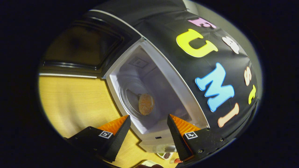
**Question:** How far away does the spot at (120, 84) sit from the point where this was shot in cm? Just the number.
**Answer:** 28

**Question:** How far away does the spot at (103, 66) sit from the point where this was shot in cm? Just the number.
**Answer:** 21

**Question:** How far away does the microwave near (149, 98) sit from the point where this was shot in cm? Just the number.
**Answer:** 31

**Question:** How far away does the spot at (99, 95) sit from the point where this was shot in cm? Just the number.
**Answer:** 22

**Question:** How far away does the spot at (120, 108) sit from the point where this was shot in cm? Just the number.
**Answer:** 24

**Question:** How far away does the spot at (173, 50) sit from the point where this was shot in cm? Just the number.
**Answer:** 49

**Question:** Now determine: the spot at (185, 69) or the spot at (180, 130), which is farther from the camera?
**Answer:** spot at (185, 69)

**Question:** How much is the distance from the spot at (103, 66) to the microwave near (149, 98) in cm? Just the number.
**Answer:** 23

